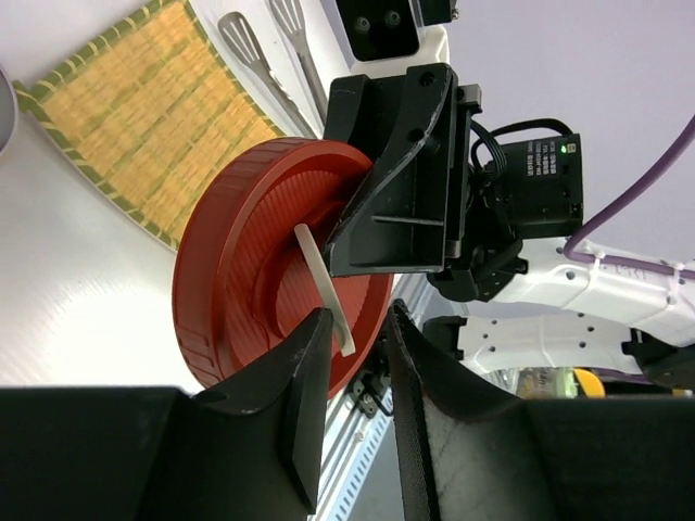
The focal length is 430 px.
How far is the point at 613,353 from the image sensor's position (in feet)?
1.451

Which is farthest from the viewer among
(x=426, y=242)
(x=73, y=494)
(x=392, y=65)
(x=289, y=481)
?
(x=392, y=65)

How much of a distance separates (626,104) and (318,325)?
66.8 centimetres

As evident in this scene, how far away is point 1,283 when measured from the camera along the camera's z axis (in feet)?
0.955

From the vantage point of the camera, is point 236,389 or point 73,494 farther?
point 236,389

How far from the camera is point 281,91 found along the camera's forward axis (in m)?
0.521

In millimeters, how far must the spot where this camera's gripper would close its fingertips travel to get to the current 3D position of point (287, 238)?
40

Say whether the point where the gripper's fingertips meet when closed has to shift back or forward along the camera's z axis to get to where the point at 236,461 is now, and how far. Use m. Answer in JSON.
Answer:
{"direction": "back", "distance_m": 0.101}

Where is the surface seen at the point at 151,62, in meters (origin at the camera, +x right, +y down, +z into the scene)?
(-0.191, -0.188, 0.397)

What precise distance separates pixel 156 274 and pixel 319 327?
31.3 centimetres

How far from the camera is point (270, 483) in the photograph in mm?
62

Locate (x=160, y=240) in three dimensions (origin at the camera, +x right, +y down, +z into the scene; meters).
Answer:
(-0.173, -0.019, 0.379)

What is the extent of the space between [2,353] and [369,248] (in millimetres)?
279

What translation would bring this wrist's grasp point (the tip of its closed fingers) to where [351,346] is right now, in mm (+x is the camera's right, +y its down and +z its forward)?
(-2, 14, 16)

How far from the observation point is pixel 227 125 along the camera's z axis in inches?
18.27

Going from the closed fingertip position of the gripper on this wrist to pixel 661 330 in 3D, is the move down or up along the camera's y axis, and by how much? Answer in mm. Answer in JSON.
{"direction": "down", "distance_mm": 42}

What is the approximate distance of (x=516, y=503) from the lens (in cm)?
2.9

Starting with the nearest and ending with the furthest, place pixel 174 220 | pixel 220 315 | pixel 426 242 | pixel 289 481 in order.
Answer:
pixel 289 481
pixel 220 315
pixel 426 242
pixel 174 220

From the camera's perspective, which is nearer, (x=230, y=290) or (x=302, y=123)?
(x=230, y=290)

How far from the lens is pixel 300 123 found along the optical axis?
0.553 meters

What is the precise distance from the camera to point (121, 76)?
371 millimetres

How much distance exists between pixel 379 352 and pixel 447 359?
0.554 meters

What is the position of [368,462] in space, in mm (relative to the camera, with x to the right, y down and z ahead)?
(22, 289, 605)

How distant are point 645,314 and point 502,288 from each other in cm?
12.8

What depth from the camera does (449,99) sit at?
20.7 centimetres

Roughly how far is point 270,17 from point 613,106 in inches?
19.51

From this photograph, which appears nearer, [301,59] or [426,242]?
[426,242]
